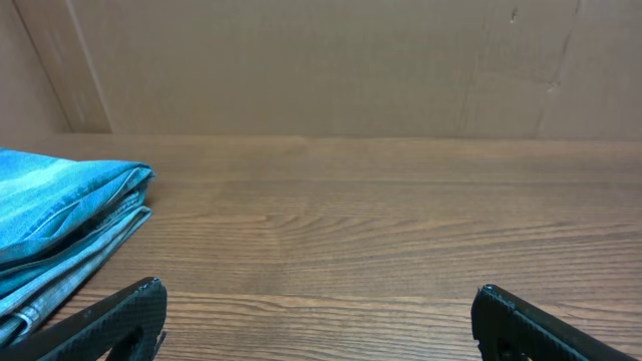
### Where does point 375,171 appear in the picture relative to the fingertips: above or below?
above

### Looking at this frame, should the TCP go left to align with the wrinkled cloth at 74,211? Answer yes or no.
yes

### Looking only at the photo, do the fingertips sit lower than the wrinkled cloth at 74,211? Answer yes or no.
yes

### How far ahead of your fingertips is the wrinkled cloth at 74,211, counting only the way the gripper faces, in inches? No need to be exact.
7 in

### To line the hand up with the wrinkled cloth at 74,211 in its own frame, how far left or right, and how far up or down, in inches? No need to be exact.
left 9 in, down 3 in

